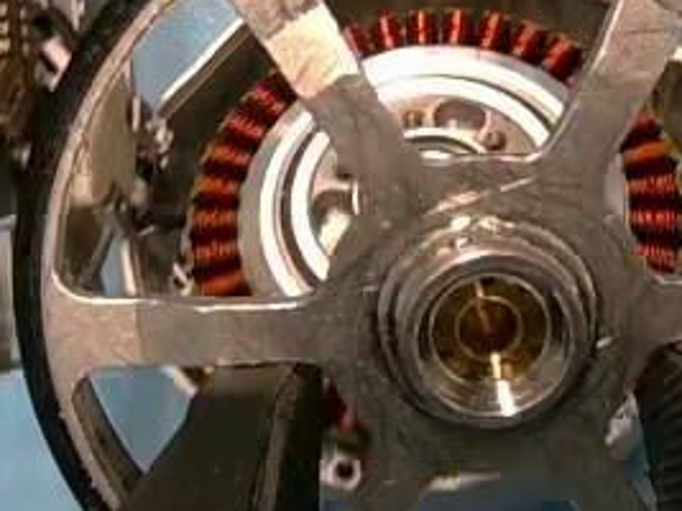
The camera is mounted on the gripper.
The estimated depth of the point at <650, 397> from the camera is 92 mm.
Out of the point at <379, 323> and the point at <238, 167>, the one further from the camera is the point at <238, 167>.
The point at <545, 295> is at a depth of 88 mm.
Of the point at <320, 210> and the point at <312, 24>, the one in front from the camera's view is the point at <312, 24>.
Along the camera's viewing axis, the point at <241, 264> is 142 mm out.
